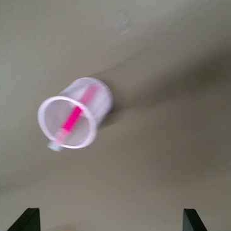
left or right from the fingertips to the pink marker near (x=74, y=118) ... Left.
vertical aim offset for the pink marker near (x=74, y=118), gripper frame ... Up by 0.048 m.
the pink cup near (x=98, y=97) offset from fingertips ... Left by 0.037 m, then up by 0.082 m, then forward by 0.227 m.
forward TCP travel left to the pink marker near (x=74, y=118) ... 0.235 m.
